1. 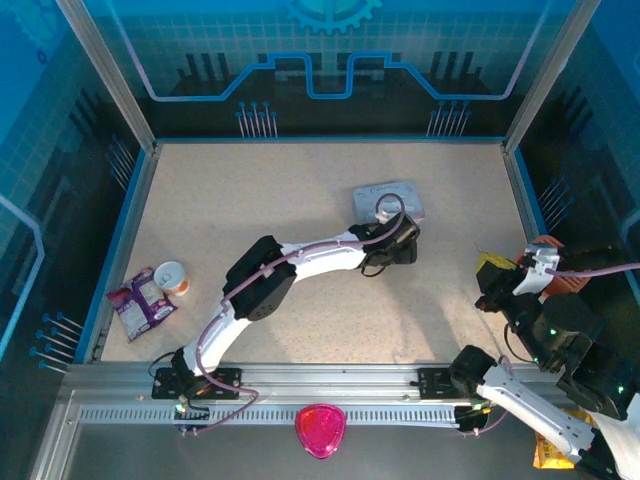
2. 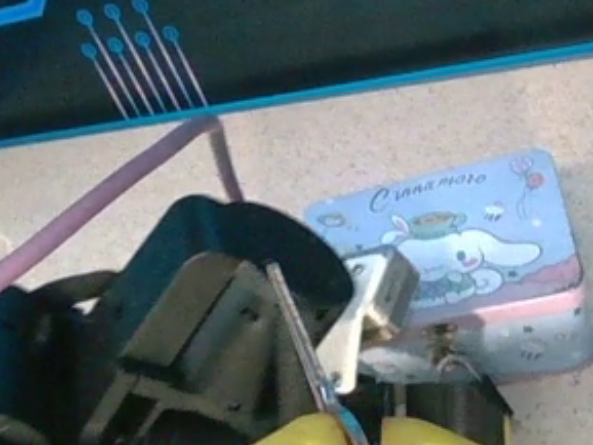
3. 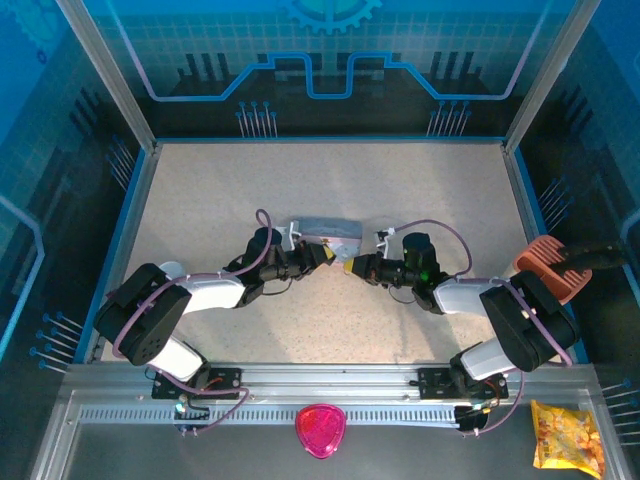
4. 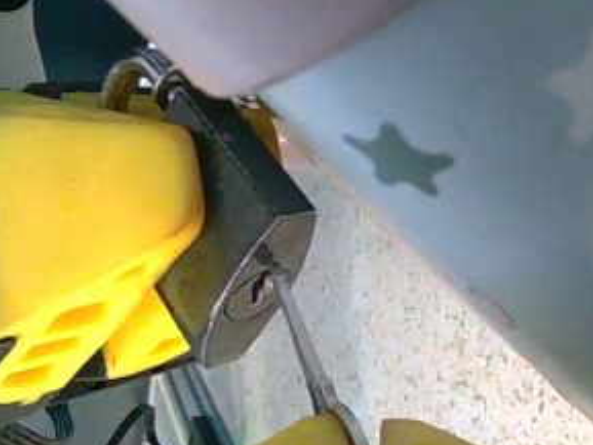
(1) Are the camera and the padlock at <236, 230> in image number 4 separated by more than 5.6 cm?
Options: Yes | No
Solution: Yes
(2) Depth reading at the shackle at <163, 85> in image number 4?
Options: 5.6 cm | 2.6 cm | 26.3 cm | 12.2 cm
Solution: 12.2 cm
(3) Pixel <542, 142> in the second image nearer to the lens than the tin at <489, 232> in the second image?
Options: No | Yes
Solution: No
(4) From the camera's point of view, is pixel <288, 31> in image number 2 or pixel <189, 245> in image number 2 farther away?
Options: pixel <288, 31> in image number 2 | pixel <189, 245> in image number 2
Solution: pixel <288, 31> in image number 2
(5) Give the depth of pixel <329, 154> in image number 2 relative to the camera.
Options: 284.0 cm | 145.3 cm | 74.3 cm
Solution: 74.3 cm
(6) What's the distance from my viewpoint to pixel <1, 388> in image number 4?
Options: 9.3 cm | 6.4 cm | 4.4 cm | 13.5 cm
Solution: 13.5 cm
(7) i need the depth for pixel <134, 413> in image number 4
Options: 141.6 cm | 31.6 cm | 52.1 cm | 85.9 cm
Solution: 52.1 cm
